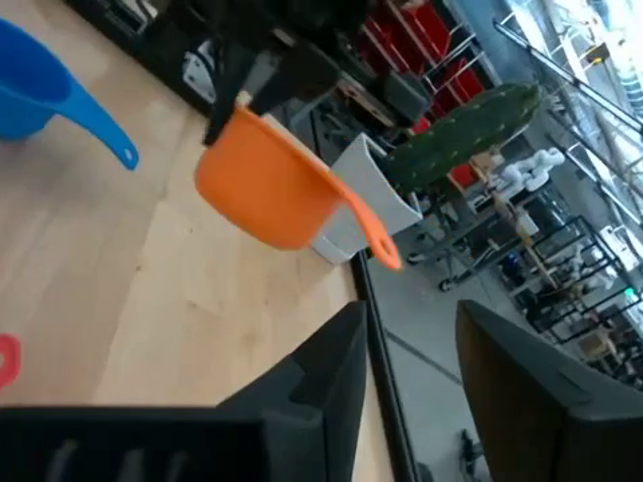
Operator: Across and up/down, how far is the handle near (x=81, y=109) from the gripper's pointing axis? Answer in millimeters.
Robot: 218 millimeters left, 38 millimeters up
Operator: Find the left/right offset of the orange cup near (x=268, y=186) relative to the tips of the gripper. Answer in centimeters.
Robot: 6.3 centimeters left
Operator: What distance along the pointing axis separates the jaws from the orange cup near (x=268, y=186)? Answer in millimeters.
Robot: 125 millimeters
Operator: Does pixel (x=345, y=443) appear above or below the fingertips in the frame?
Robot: below
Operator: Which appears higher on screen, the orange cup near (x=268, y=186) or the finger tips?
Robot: the orange cup near (x=268, y=186)
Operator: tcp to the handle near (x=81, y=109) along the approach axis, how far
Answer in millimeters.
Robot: 226 millimeters
